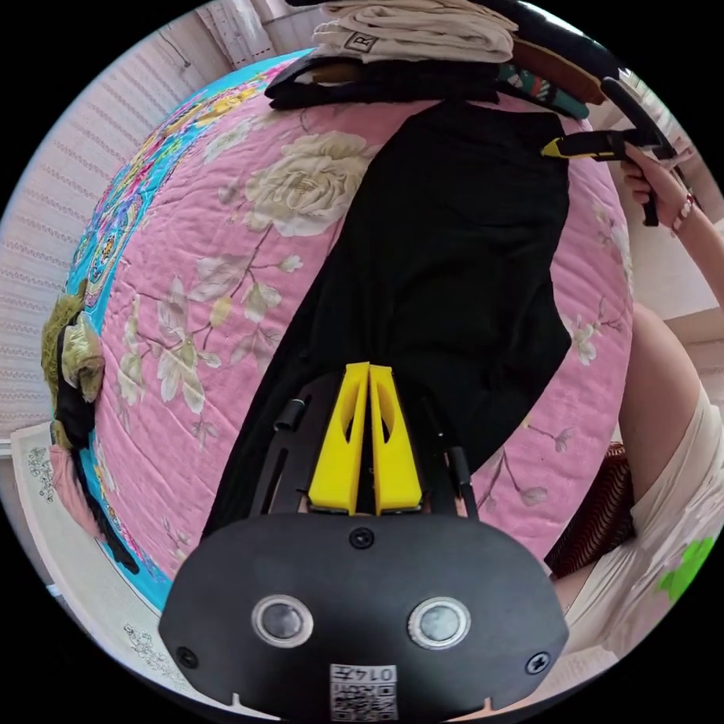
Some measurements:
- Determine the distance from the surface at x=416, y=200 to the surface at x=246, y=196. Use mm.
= 240
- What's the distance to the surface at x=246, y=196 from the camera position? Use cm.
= 24.5
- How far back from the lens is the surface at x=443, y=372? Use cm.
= 18.5
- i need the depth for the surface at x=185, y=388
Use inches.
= 9.2
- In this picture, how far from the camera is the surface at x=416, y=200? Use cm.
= 20.1
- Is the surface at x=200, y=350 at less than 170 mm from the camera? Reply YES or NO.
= NO
